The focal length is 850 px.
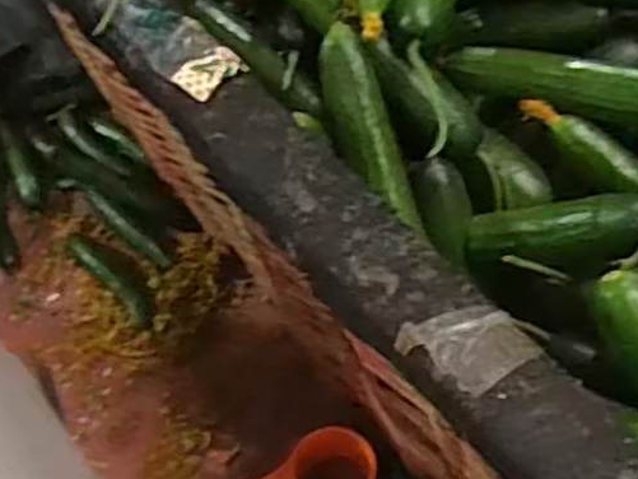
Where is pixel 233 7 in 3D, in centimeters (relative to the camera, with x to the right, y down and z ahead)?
(-6.3, -17.2, 63.3)

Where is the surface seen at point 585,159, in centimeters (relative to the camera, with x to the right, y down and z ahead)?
(15.3, -4.5, 48.0)

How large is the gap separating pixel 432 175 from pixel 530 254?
0.230 ft

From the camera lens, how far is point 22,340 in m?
0.980

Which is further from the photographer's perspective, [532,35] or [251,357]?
[251,357]

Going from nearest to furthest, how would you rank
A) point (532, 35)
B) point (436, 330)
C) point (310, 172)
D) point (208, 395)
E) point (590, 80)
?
point (436, 330), point (310, 172), point (590, 80), point (532, 35), point (208, 395)

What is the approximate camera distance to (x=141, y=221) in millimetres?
1048

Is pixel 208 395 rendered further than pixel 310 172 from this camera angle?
Yes

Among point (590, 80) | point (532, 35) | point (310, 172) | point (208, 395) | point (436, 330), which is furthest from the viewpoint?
point (208, 395)

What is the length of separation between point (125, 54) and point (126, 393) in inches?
20.78

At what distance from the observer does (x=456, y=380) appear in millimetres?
353

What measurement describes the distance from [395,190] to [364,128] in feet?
0.128

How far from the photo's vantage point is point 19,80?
1.133 meters

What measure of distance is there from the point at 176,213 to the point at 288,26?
586mm

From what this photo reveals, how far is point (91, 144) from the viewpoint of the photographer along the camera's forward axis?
3.587ft

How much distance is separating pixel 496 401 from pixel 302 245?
119 mm

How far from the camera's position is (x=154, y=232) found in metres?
1.045

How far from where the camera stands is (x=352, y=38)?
1.501ft

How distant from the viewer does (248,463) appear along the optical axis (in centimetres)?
87.7

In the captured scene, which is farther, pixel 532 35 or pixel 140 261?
pixel 140 261

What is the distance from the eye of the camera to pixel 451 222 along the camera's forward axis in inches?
19.00

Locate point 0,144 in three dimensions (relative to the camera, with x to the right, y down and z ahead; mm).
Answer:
(-401, -120, 1092)

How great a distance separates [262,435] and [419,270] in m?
0.551
